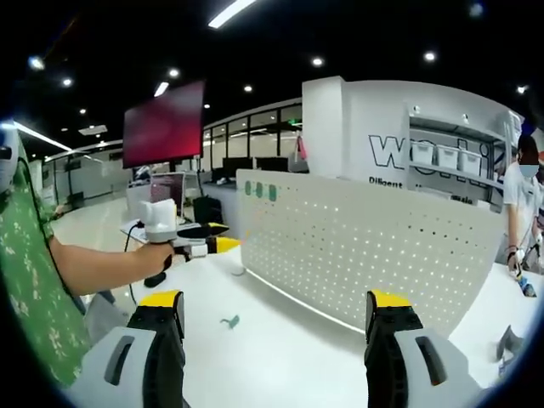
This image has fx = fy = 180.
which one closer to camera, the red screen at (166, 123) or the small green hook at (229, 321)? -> the small green hook
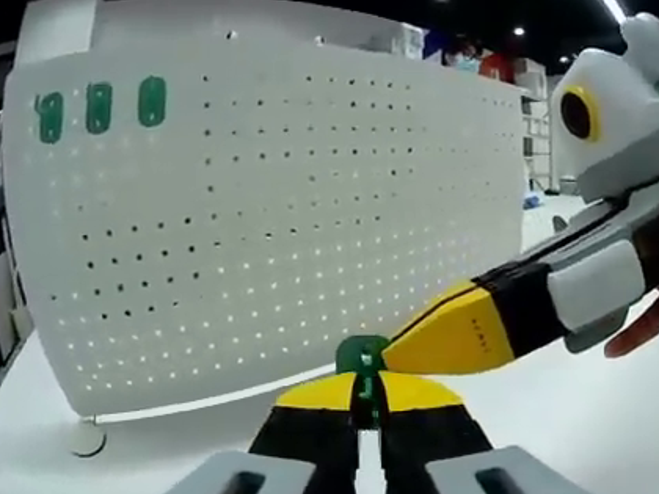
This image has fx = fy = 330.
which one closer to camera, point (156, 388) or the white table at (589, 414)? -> the white table at (589, 414)
